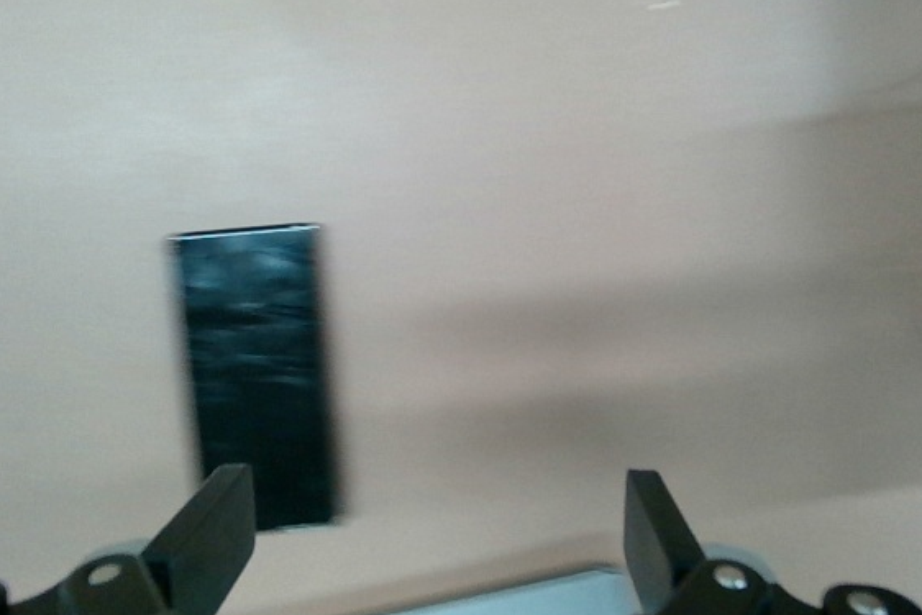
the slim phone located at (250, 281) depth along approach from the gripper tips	16.8 centimetres.
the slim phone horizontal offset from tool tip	10.9 centimetres to the left.
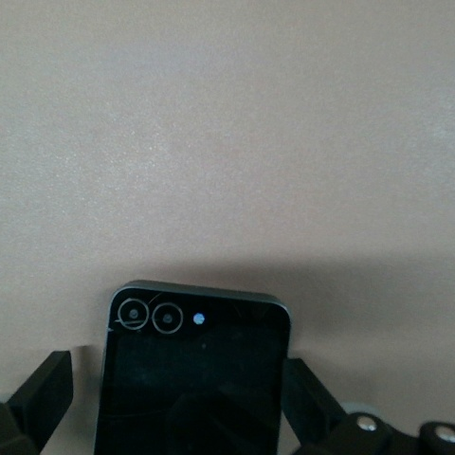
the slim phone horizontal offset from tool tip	0.6 centimetres to the right.
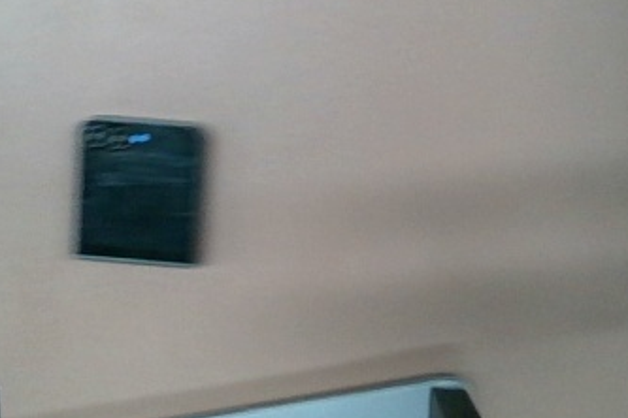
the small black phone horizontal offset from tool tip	6.2 centimetres to the left.
